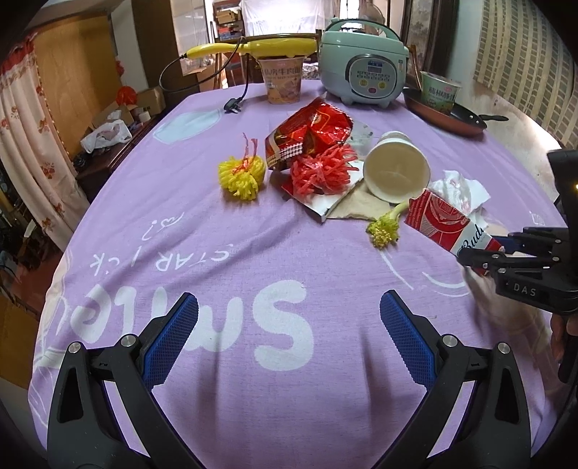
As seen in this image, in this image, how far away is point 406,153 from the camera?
193 millimetres

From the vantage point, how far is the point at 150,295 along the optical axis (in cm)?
17.0

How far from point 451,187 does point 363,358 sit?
203mm

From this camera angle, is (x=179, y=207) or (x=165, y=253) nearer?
(x=165, y=253)

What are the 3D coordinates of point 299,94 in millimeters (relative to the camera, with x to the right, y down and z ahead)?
(24, -328, 463)

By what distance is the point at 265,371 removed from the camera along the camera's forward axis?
0.13m

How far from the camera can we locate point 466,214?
0.19 meters

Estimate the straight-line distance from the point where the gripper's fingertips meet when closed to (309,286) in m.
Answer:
0.05

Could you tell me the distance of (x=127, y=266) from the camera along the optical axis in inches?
7.26

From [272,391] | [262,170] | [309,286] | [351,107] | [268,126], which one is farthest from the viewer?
[351,107]

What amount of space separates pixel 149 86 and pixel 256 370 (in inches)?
99.73

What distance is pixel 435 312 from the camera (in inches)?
5.91

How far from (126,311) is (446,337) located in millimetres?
237

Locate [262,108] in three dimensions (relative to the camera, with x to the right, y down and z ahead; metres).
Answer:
(-0.062, -0.276, 0.445)

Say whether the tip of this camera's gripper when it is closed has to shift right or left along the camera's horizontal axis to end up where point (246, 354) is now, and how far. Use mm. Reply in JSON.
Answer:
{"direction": "left", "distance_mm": 31}

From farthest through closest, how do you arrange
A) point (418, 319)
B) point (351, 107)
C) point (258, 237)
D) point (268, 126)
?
point (351, 107) → point (268, 126) → point (258, 237) → point (418, 319)

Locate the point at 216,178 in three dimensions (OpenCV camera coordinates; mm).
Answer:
(-95, -68, 274)

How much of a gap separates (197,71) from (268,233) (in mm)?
2261

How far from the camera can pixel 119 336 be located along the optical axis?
0.464 feet

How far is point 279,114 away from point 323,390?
454mm

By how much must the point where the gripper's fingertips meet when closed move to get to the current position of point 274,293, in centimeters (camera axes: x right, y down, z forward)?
(-1.2, 1.5, 4.2)

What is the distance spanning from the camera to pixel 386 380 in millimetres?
122

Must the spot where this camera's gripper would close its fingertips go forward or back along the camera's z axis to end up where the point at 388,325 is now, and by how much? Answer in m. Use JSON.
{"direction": "back", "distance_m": 0.033}

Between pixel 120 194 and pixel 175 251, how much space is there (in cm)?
17.9

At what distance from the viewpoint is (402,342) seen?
8.1 cm

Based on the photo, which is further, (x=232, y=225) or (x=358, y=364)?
(x=232, y=225)

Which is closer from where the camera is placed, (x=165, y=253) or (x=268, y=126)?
(x=165, y=253)
